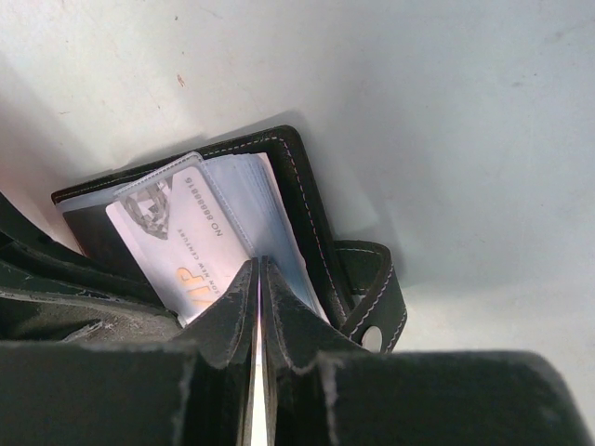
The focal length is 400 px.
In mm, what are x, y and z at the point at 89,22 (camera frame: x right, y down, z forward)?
(-76, -73, 139)

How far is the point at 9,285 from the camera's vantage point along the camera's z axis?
15.2 centimetres

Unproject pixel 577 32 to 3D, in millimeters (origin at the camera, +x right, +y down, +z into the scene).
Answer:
(54, -37, 82)

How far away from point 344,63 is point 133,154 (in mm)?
101

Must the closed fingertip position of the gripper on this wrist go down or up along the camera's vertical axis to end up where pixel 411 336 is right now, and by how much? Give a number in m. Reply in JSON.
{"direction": "down", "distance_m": 0.022}

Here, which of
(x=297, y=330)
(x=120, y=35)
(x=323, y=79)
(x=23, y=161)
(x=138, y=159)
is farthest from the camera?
(x=23, y=161)

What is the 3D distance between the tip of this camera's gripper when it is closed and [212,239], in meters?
0.02

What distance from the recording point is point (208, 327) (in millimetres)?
83

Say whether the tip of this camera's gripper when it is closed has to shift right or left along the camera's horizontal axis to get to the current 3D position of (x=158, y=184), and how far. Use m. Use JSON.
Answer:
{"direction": "left", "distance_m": 0.040}

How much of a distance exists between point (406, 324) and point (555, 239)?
54 mm

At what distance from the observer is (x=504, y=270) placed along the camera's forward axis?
114 millimetres

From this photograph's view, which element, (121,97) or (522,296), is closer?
(522,296)

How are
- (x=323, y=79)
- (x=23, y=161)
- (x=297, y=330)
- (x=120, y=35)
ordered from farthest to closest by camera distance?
(x=23, y=161)
(x=120, y=35)
(x=323, y=79)
(x=297, y=330)

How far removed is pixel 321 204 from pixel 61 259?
13.2cm

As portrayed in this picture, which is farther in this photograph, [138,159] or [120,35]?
[138,159]

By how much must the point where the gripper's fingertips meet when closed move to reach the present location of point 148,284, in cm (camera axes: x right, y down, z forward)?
(-5.6, 1.2, 3.4)

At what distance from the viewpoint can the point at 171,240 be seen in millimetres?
160

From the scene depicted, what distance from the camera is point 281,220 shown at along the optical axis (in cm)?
13.5

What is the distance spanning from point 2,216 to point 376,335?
18.0 cm

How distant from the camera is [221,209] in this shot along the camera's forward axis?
0.470 ft

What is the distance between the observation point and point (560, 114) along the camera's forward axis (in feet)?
0.30

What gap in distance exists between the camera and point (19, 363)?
0.100ft

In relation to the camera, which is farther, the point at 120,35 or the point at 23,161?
the point at 23,161

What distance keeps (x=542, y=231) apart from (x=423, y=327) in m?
0.05

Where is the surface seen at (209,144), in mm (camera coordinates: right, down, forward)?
(-31, -28, 141)

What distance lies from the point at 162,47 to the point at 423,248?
0.347ft

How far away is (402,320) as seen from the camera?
5.00 inches
